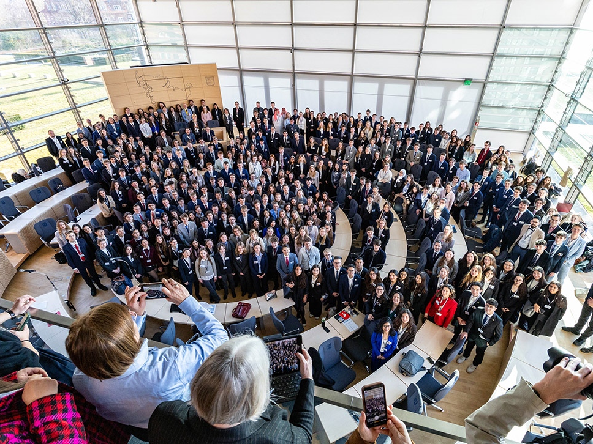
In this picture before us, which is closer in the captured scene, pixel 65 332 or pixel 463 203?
pixel 65 332

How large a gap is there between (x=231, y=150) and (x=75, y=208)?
498 cm

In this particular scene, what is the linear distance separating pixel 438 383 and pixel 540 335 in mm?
2709

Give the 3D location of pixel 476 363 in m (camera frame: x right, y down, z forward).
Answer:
(3.37, 2.64, 5.61)

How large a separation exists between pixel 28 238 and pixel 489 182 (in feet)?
42.8

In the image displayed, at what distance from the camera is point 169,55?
1675cm

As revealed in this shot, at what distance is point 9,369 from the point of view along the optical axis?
1791 mm

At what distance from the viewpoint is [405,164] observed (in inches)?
436

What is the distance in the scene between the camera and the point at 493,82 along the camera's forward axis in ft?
40.5

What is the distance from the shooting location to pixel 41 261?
8.86m

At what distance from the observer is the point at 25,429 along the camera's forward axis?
133cm

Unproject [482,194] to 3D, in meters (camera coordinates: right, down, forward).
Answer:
(5.65, -0.84, 9.09)

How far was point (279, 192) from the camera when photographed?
874cm

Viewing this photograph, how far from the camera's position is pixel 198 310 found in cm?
199

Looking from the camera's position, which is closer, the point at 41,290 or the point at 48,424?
the point at 48,424

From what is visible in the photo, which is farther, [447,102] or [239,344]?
[447,102]

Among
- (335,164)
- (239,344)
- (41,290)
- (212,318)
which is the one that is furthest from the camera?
(335,164)

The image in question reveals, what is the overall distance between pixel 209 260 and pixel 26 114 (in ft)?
32.6

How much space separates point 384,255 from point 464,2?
426 inches

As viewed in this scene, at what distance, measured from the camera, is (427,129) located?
481 inches

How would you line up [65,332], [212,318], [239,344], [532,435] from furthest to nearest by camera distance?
1. [65,332]
2. [532,435]
3. [212,318]
4. [239,344]

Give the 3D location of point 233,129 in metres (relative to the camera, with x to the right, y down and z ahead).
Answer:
(-3.15, -4.75, 16.46)

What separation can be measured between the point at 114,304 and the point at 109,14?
1777 cm
